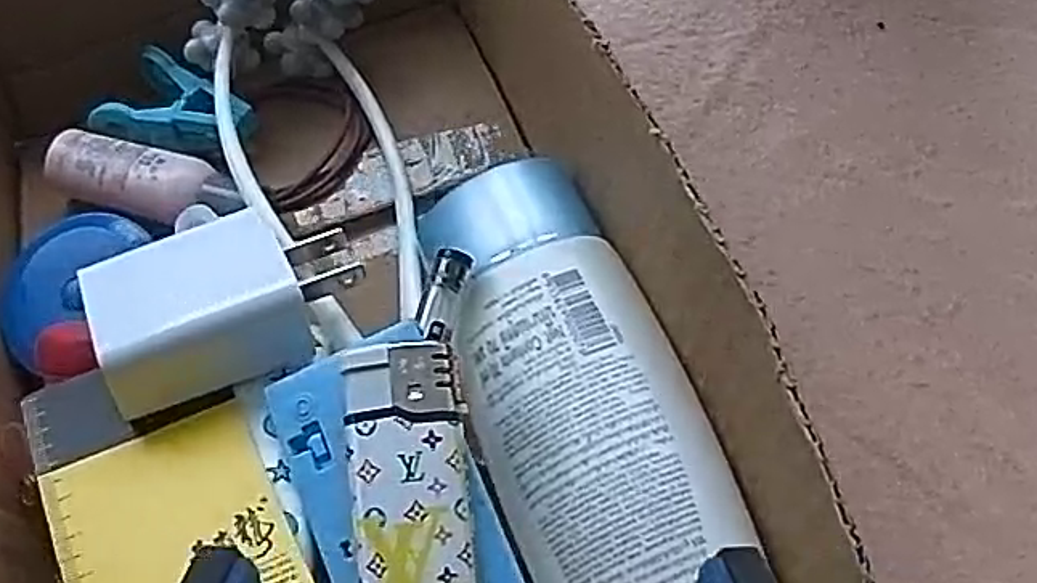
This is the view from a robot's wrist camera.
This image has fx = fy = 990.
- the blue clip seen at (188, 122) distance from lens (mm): 273
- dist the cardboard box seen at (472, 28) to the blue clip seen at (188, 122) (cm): 9.3
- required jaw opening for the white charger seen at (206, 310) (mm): 37
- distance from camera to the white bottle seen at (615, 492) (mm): 189
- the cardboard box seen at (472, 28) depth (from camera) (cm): 30.1
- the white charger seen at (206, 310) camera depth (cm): 20.3
